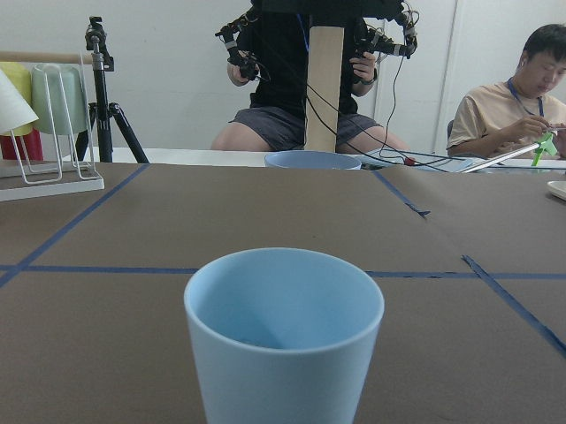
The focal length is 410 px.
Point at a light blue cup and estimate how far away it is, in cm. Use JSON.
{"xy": [284, 320], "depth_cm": 19.8}
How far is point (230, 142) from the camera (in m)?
1.446
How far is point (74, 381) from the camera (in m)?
0.225
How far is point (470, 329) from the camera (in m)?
0.285
